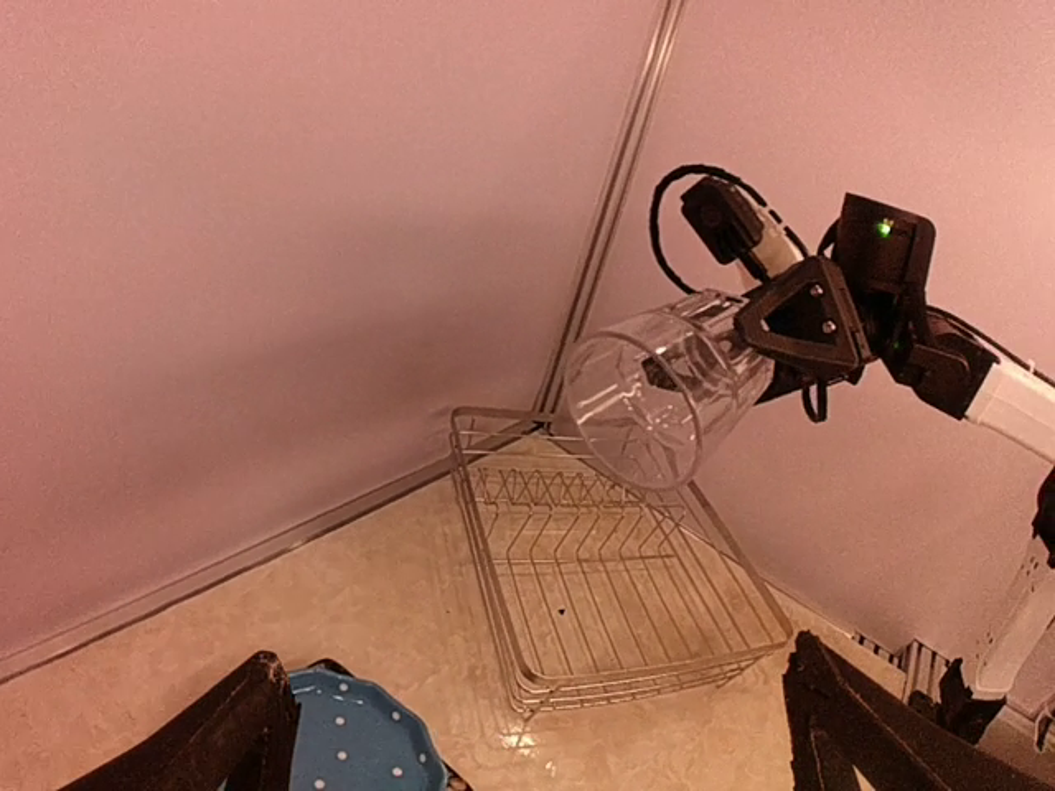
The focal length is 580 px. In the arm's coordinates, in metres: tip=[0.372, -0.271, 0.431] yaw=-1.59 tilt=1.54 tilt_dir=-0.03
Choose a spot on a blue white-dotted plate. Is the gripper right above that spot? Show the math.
Blue white-dotted plate: pixel (360, 740)
Where the gripper would land: below the picture
Offset right in the picture ≈ -0.053 m
Offset up in the picture ≈ 0.162 m
Picture right, in the arm's axes = (cos(yaw), sin(yaw)) = (cos(-1.59), sin(-1.59)) = (-0.019, -1.000)
Picture up, in the arm's axes = (-sin(yaw), cos(yaw)) = (1.000, -0.019)
Move = offset right · picture right + offset up · picture up = -0.053 · (-0.019, -1.000) + 0.162 · (1.000, -0.019) = (0.163, 0.050) m
New position = tip + move = (0.372, -0.271) + (0.163, 0.050) = (0.535, -0.221) m
Distance to move = √(0.163² + 0.050²) = 0.170 m
Lined up (within 0.02 m)? 0.170 ≥ 0.02, so no
